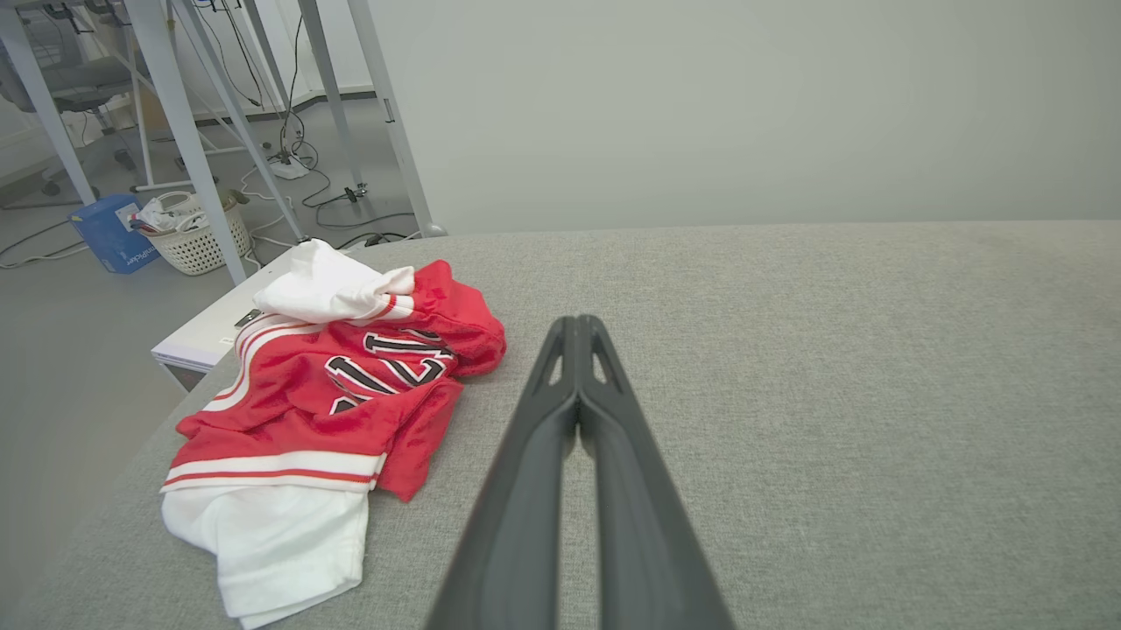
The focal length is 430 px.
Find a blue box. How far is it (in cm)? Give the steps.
Pixel: (118, 243)
Edges: (99, 201), (131, 271)
Apparent size = sqrt((131 - 99)^2 + (271 - 201)^2) = 77 px
Real size: about 21.9 cm
Distance from the camera = focal length * real size / apparent size = 430 * 21.9 / 77 = 122.3 cm
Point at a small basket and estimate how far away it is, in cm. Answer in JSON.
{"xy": [188, 248], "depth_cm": 115.0}
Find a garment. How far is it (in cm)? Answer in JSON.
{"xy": [320, 430], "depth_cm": 24.5}
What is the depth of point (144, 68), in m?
1.710
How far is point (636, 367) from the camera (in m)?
0.288
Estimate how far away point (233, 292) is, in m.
0.783
